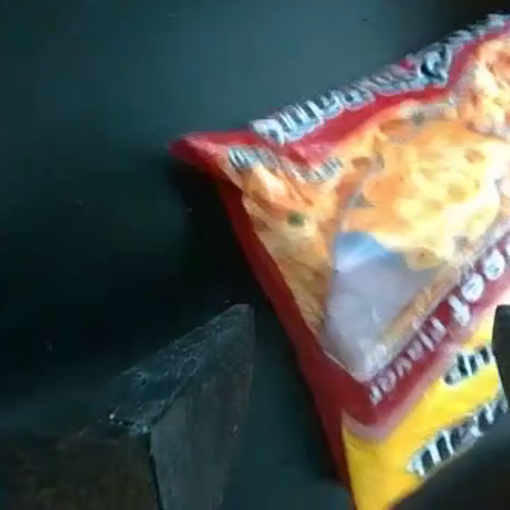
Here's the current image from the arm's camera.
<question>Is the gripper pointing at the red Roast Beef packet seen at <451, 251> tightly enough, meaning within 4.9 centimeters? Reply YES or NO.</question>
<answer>YES</answer>
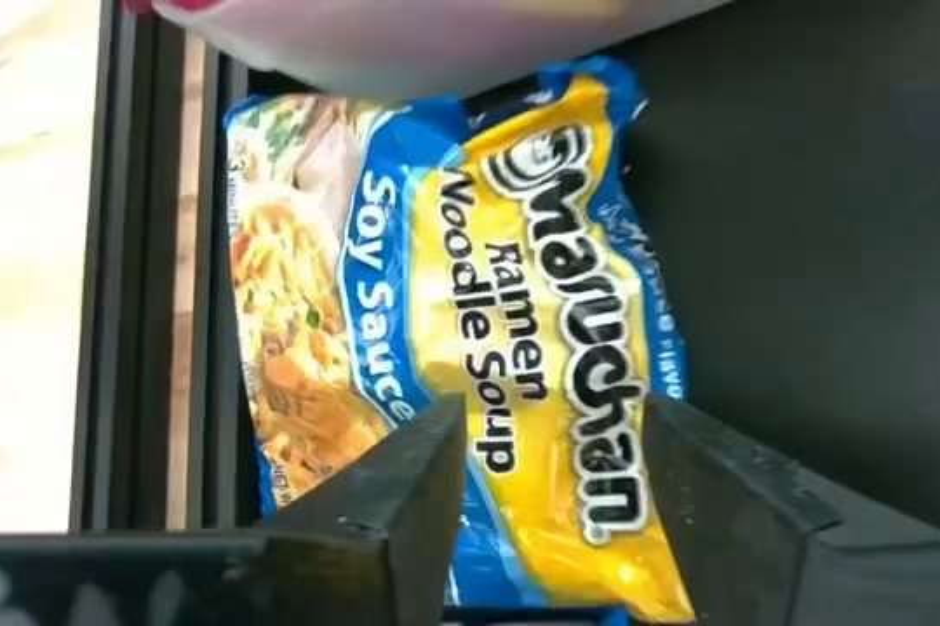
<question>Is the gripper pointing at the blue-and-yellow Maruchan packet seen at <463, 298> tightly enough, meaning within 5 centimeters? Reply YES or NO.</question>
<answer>YES</answer>
